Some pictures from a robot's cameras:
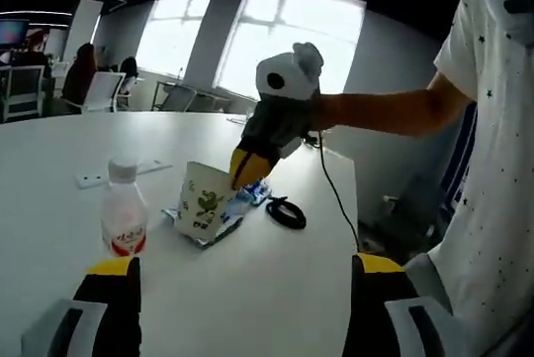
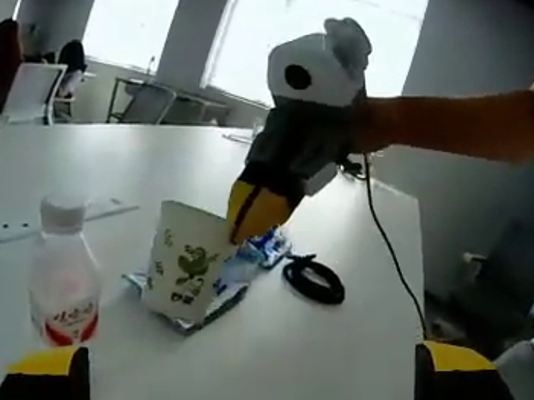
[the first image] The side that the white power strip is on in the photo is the left.
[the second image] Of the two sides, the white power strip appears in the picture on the left.
